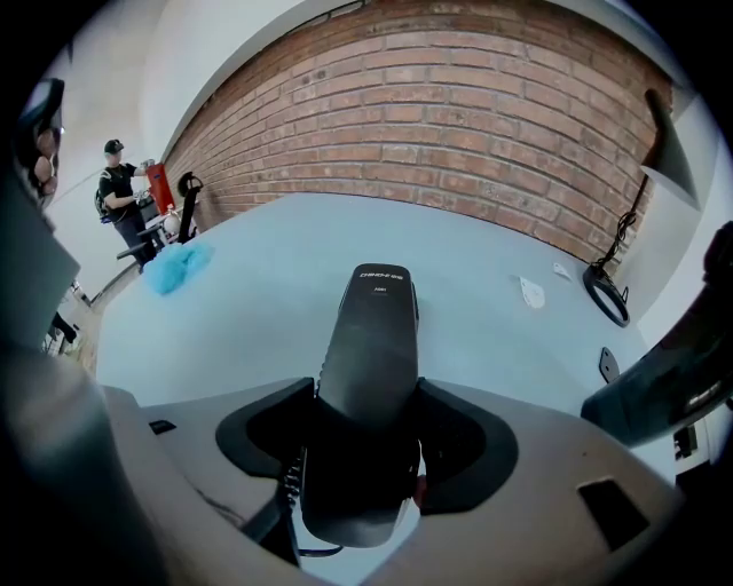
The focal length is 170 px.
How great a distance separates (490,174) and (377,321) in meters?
0.52

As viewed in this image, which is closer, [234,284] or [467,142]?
[234,284]

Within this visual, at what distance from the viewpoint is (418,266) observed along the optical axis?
0.25 m

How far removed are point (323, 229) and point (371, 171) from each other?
0.32 metres

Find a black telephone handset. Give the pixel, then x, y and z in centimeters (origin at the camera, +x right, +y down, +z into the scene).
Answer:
[375,333], at (0.6, 2.7, 11.1)

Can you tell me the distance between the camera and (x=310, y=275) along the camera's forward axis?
235 millimetres

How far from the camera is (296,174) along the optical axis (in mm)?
627

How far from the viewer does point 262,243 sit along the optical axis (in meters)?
0.32

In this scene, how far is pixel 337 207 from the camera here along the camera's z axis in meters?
0.47

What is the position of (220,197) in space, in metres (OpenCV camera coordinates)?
(-1.130, -0.736, 1.013)

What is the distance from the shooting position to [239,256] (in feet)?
0.92

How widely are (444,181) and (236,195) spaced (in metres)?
1.22

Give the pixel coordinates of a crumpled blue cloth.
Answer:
[178,267]

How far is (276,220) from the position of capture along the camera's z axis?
0.41 m

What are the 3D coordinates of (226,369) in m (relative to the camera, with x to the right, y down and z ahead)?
(-0.135, 0.075, 0.133)

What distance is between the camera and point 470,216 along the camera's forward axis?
0.45 metres

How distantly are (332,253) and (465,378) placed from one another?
9.67 inches

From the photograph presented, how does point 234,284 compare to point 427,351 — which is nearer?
point 427,351

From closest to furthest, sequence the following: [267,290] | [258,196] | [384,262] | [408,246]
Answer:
[267,290], [384,262], [408,246], [258,196]
